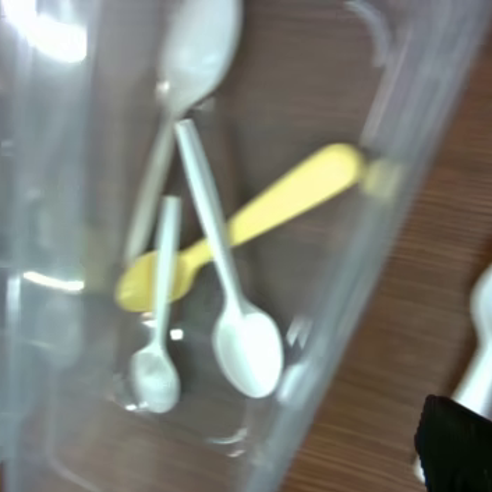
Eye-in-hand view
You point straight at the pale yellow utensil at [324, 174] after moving 60 mm to the right and 13 mm up.
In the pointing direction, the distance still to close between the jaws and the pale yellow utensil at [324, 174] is 143 mm.
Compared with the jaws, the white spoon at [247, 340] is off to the right.
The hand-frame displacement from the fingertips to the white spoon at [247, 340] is 29 mm to the right, 92 mm down and 153 mm forward.
